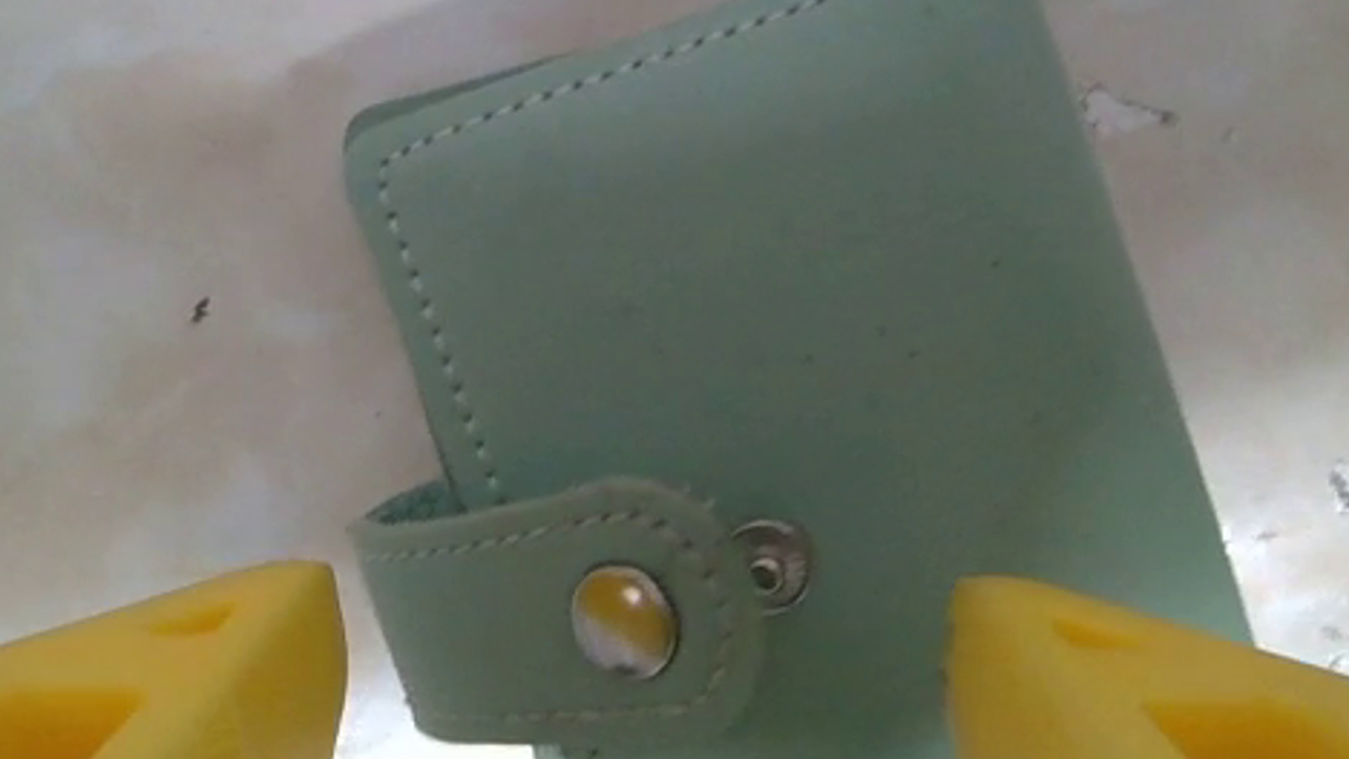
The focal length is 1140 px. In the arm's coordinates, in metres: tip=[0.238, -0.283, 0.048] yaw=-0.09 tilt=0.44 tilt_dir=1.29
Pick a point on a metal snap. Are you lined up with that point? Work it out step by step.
Metal snap: at (628, 628)
Going straight down, the gripper lands at: (639, 597)
Gap right in the picture ≈ -0.001 m
Gap up in the picture ≈ -0.003 m
Picture right, in the arm's axes = (cos(yaw), sin(yaw)) = (cos(-0.09), sin(-0.09)) = (0.996, -0.090)
Picture up, in the arm's axes = (-sin(yaw), cos(yaw)) = (0.090, 0.996)
Move = gap right · picture right + gap up · picture up = -0.001 · (0.996, -0.090) + (-0.003) · (0.090, 0.996) = (-0.001, -0.003) m
Goal = tip + move = (0.238, -0.283) + (-0.001, -0.003) = (0.237, -0.286) m
Distance to move = √((-0.001)² + (-0.003)²) = 0.003 m
Lined up (within 0.02 m)? 0.003 < 0.02, so yes
